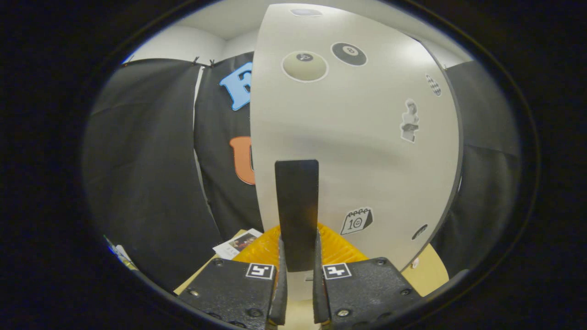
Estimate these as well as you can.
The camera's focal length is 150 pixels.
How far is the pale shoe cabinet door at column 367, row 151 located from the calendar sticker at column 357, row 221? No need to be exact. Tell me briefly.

That's roughly 11 centimetres.

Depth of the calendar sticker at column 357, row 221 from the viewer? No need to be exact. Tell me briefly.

That's 18 centimetres.

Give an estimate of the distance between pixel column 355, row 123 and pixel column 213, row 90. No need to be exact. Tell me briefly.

They're about 107 centimetres apart.

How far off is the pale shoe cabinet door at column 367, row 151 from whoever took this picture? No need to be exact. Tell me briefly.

It's about 16 centimetres away.

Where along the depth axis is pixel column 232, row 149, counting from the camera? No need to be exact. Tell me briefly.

Looks like 79 centimetres.

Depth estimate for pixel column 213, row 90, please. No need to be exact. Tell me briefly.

Pixel column 213, row 90 sits about 77 centimetres away.

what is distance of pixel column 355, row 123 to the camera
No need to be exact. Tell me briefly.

The depth is 15 centimetres.

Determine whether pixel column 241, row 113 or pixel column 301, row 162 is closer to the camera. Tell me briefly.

Pixel column 301, row 162 is the nearer one.

